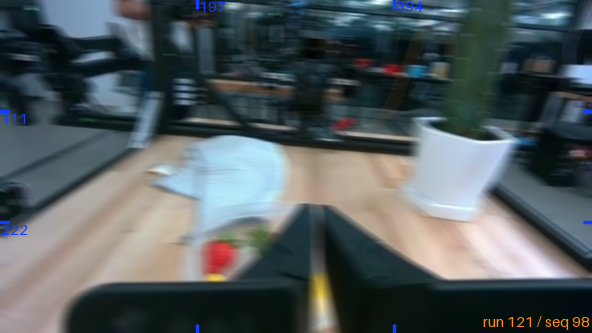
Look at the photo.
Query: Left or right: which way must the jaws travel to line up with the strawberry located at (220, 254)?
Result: left
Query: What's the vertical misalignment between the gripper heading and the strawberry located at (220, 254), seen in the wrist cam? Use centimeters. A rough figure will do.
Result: 14 down
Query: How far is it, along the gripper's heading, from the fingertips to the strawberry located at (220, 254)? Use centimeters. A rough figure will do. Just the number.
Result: 16
